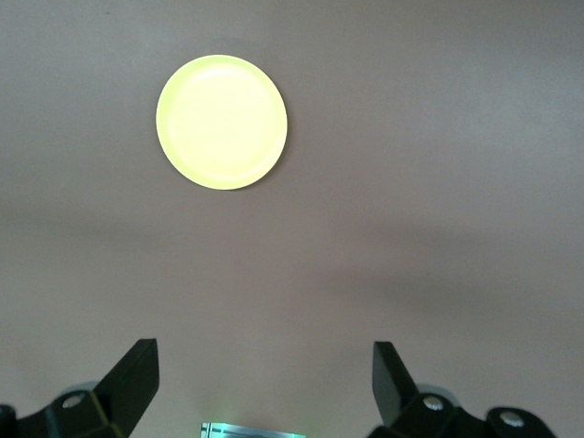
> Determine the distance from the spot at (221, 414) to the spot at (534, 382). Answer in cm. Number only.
55.8
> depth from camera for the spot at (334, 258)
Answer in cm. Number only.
58.1
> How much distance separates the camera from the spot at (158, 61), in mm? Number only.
512
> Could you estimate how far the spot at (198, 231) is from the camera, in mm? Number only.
573
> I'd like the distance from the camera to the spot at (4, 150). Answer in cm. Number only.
54.4
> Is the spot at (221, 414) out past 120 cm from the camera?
No.
